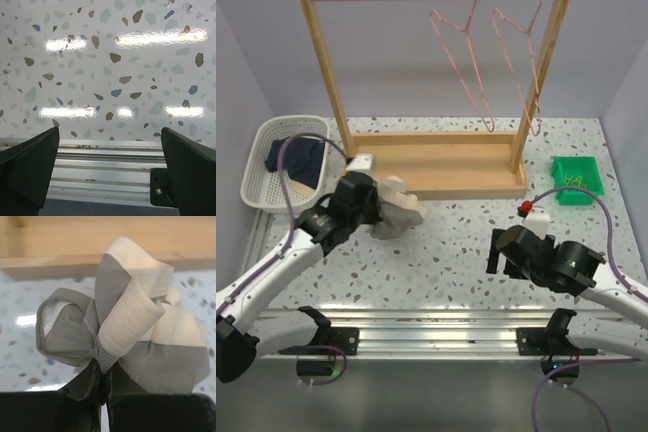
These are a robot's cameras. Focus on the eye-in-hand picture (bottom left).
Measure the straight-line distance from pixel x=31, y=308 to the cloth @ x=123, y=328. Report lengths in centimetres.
About 25.9 cm, straight-line.
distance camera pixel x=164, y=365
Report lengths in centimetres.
It's roughly 14.8 cm from the lens.
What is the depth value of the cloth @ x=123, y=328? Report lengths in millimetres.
About 105 mm from the camera.
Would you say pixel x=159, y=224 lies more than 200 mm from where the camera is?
Yes
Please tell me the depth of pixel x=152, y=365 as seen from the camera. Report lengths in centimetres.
14.5 cm from the camera.
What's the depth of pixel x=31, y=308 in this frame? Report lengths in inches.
12.5 in.
